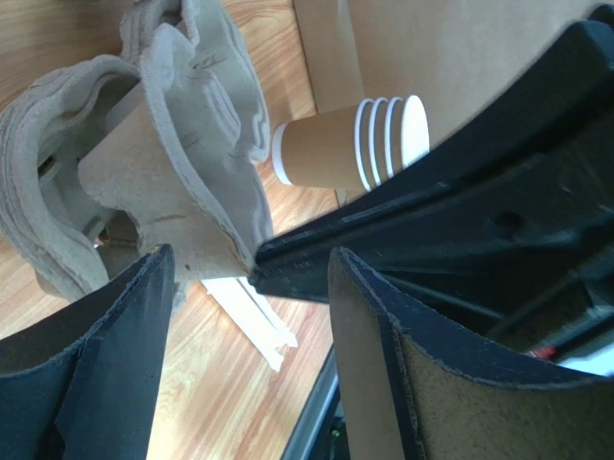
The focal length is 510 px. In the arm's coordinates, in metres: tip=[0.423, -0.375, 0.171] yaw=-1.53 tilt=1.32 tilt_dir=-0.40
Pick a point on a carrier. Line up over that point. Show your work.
Carrier: at (145, 144)
Where the gripper would land: (92, 264)
Gap right in the picture ≈ -0.018 m, ignoring height (the point only appears right of the landing spot because of the viewpoint)
Gap up in the picture ≈ 0.035 m
Picture right, in the arm's axes = (cos(yaw), sin(yaw)) = (cos(-1.53), sin(-1.53)) = (0.041, -0.999)
Picture up, in the arm's axes = (-sin(yaw), cos(yaw)) = (0.999, 0.041)
Move = gap right · picture right + gap up · picture up = -0.018 · (0.041, -0.999) + 0.035 · (0.999, 0.041) = (0.034, 0.019) m
Goal = tip + move = (0.423, -0.375) + (0.034, 0.019) = (0.457, -0.356) m
Distance to move = √(0.034² + 0.019²) = 0.039 m
Lined up already (within 0.02 m)? 0.039 ≥ 0.02, so no
